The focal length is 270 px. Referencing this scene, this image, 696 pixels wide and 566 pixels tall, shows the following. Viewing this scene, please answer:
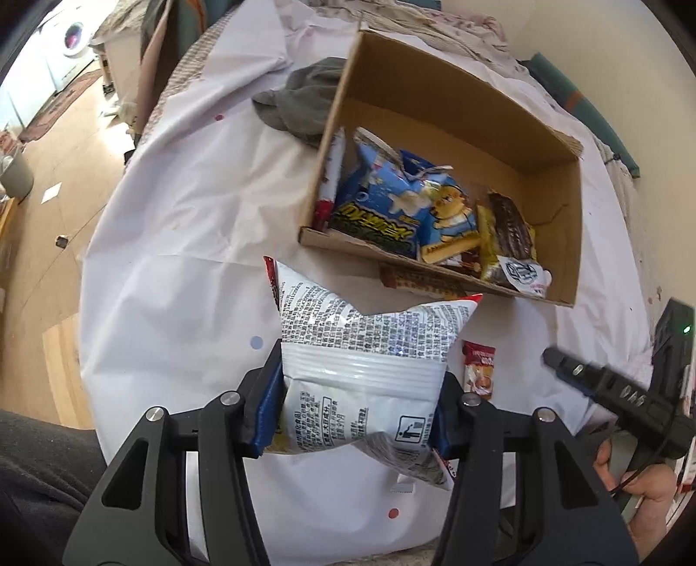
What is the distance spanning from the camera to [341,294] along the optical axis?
0.229m

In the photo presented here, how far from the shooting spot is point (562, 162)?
9.05 inches

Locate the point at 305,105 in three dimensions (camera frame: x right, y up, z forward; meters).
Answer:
(-0.050, 0.198, 0.257)

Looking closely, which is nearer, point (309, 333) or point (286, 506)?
point (309, 333)

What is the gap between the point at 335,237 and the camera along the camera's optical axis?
0.506 feet

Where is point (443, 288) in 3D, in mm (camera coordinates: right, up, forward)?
(88, -8, 240)

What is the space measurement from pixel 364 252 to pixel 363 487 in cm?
18.6

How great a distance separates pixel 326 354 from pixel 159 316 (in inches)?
6.85

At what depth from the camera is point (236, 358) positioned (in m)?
0.187

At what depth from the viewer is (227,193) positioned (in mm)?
232

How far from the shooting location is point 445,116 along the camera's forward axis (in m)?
0.243

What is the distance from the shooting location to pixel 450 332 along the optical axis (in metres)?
0.079

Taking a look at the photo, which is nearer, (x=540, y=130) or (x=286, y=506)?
(x=286, y=506)

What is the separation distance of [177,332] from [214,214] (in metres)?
0.111

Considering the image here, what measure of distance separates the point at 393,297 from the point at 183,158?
266 millimetres

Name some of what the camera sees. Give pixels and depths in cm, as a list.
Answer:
- grey crumpled cloth (305,100): 26.3 cm
- dark brown wrapped bar (509,227): 24.2 cm
- white sheet (183,227): 20.9 cm
- blue puffed snack bag (392,205): 20.4 cm

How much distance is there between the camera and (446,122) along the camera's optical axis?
25.4 centimetres
